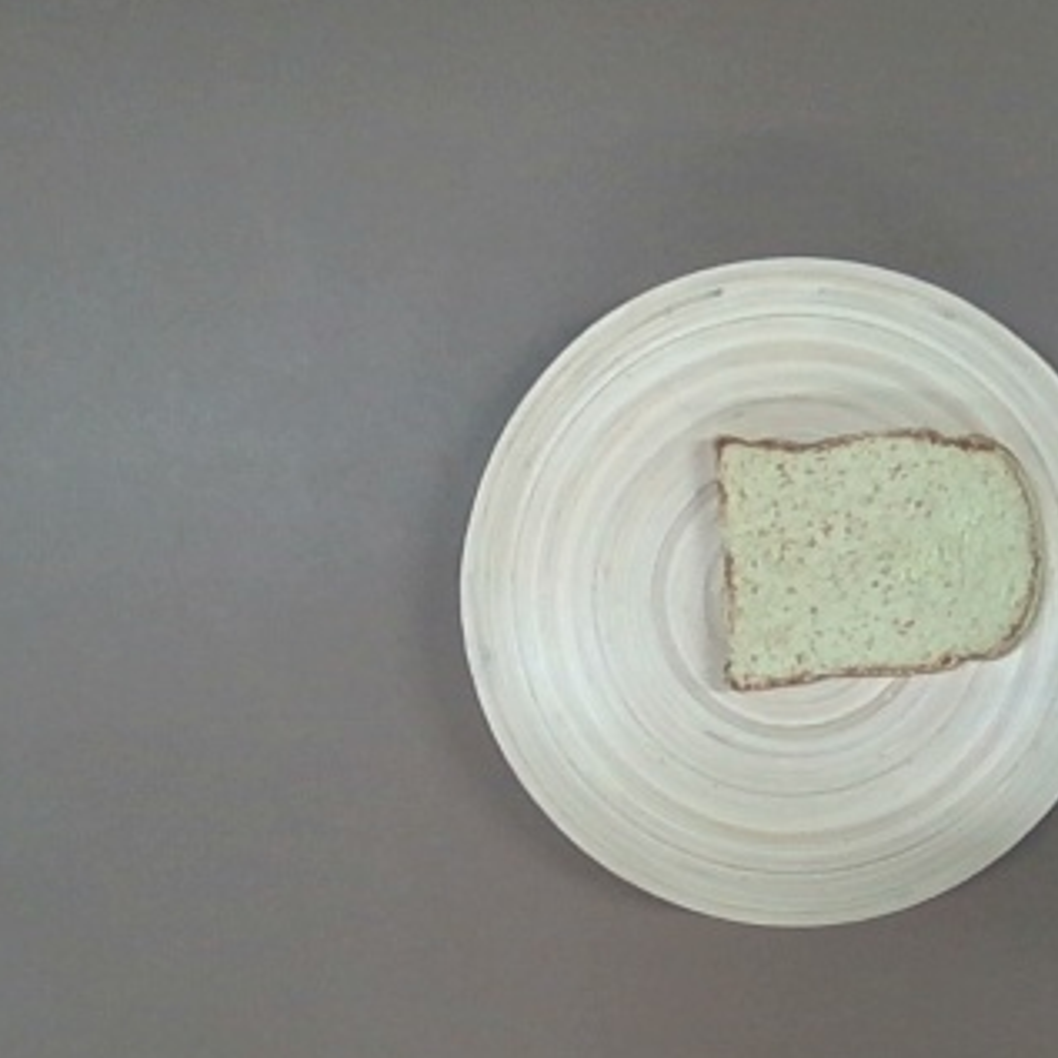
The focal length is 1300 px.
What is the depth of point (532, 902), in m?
0.646
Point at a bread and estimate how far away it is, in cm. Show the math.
Pixel: (882, 552)
Edge pixels: (724, 565), (1041, 550)
Size in pixels = sqrt((1041 - 724)^2 + (565 - 550)^2) = 317 px
Physical size ≈ 14.2 cm
Depth = focal length * physical size / size in pixels = 1300 * 14.2 / 317 = 58.2 cm
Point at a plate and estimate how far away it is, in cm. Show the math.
Pixel: (832, 802)
Edge pixels: (796, 261), (796, 922)
Size in pixels = 922 - 261 = 661 px
Physical size ≈ 30.2 cm
Depth = focal length * physical size / size in pixels = 1300 * 30.2 / 661 = 59.4 cm
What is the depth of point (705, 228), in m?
0.608
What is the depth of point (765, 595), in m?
0.598
